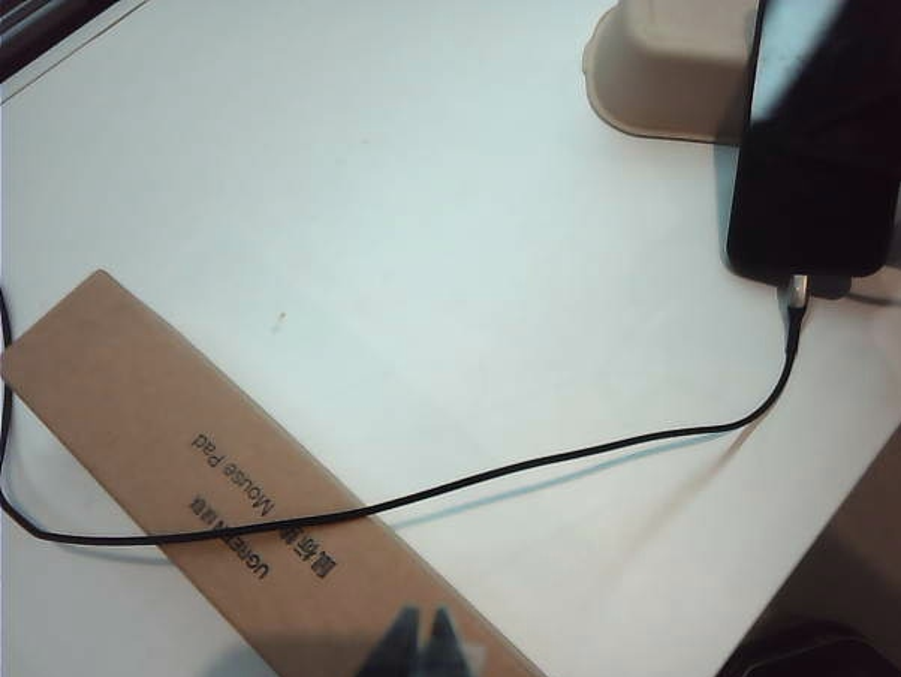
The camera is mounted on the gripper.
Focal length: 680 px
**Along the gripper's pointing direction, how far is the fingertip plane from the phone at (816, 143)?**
It's 0.317 meters.

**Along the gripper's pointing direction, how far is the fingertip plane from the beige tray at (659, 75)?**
It's 0.374 meters.

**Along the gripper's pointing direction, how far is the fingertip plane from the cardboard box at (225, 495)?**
It's 0.162 meters.

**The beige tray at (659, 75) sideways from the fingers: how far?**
Roughly 0.105 meters right.

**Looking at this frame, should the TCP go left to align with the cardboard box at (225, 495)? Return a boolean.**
true

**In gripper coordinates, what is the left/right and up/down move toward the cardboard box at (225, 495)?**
Move the gripper 0.106 meters left and 0.112 meters down.

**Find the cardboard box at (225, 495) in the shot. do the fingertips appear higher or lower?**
The fingertips are lower in the shot.

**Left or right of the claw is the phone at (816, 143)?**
Right, no doubt.

